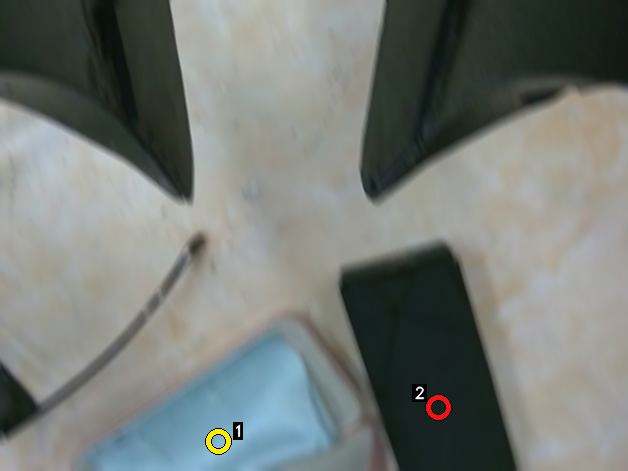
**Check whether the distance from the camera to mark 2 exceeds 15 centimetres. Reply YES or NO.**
YES

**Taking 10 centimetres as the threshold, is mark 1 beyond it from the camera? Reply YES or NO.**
YES

